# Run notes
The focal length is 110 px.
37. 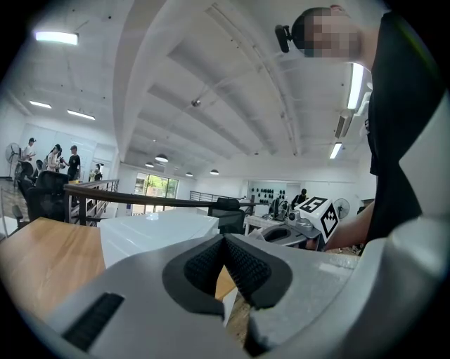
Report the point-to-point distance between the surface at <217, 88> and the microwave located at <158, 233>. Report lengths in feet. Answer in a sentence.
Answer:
Between the surface at <217, 88> and the microwave located at <158, 233>, the distance is 10.1 ft.
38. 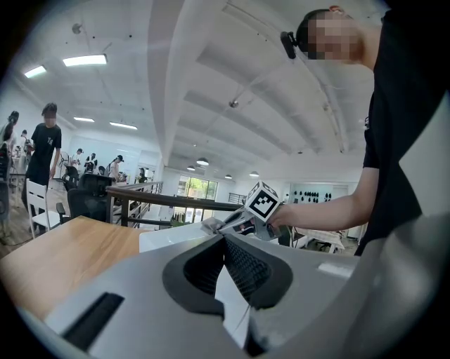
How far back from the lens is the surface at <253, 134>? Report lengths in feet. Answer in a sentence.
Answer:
Looking through the camera, the surface at <253, 134> is about 13.8 ft away.
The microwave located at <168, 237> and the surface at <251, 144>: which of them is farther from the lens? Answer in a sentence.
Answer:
Of the microwave located at <168, 237> and the surface at <251, 144>, the more distant from the viewpoint is the surface at <251, 144>.
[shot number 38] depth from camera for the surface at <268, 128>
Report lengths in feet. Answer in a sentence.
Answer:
The distance between the lens and the surface at <268, 128> is 12.2 ft.
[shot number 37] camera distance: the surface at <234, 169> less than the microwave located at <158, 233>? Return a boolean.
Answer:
false
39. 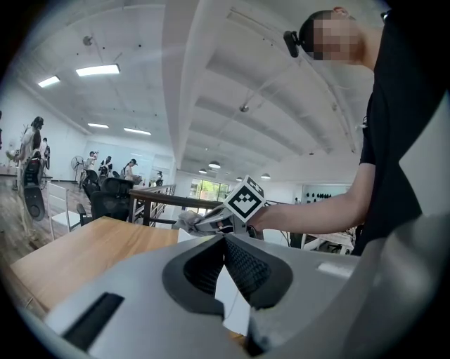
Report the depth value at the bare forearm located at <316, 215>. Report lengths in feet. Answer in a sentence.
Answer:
The estimated depth of the bare forearm located at <316, 215> from the camera is 0.6 ft.
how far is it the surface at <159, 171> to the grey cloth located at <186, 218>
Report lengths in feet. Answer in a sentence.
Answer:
In the real scene, the surface at <159, 171> and the grey cloth located at <186, 218> are separated by 18.1 ft, point to point.
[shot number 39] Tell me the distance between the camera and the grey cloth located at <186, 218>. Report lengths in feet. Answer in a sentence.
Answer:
The range from the camera to the grey cloth located at <186, 218> is 0.9 ft.
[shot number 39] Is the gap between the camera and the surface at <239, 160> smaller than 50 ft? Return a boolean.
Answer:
true
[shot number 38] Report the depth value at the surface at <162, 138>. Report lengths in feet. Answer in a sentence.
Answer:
The image puts the surface at <162, 138> at a depth of 7.7 ft.
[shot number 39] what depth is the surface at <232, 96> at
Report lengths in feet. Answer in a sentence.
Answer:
The surface at <232, 96> is at a depth of 8.3 ft.
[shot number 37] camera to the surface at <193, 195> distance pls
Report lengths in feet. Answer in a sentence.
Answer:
Measured from the camera, the surface at <193, 195> is 20.6 ft away.
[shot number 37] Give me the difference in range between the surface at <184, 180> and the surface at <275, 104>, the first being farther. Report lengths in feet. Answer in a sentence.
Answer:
Subtracting the depth of the surface at <275, 104> from that of the surface at <184, 180> gives 13.3 ft.
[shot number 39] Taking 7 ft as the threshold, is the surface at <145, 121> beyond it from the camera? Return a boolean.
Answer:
true
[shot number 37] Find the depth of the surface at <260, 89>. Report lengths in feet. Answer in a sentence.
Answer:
The surface at <260, 89> appears at a camera distance of 6.8 ft.
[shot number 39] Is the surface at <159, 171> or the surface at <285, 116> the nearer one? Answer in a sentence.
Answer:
Of the surface at <159, 171> and the surface at <285, 116>, the shallower in depth is the surface at <285, 116>.
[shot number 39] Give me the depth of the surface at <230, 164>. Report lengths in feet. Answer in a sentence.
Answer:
The camera depth at the surface at <230, 164> is 20.9 ft.
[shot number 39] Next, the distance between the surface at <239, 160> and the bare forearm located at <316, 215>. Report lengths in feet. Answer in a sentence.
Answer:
The Euclidean distance from the surface at <239, 160> to the bare forearm located at <316, 215> measures 20.6 ft.
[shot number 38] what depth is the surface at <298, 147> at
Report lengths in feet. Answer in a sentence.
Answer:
From where the picture was taken, the surface at <298, 147> is about 14.4 ft away.
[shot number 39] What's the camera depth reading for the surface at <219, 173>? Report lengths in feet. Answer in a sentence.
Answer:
The surface at <219, 173> appears at a camera distance of 20.6 ft.
